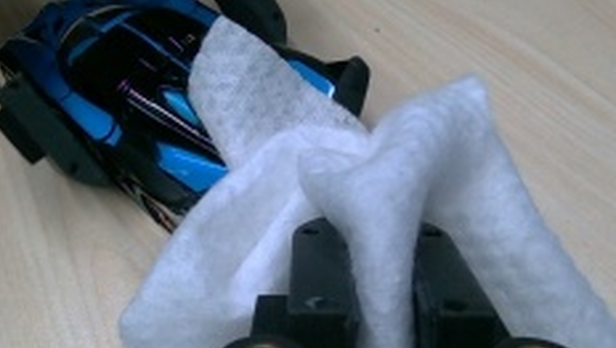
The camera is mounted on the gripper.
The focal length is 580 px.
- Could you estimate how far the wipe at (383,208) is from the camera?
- Close to 8.4cm.
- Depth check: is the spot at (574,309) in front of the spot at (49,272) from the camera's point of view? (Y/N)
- Y
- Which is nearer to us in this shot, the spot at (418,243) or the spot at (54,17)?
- the spot at (418,243)
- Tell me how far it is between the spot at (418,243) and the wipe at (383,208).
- Roughly 1.1cm in a straight line.
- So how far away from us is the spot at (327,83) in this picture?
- Roughly 16.7cm.
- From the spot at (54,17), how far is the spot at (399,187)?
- approx 15.6cm
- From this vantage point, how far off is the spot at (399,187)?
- Around 8.5cm.
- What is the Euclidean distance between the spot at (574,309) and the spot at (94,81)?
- They're about 14.6cm apart.
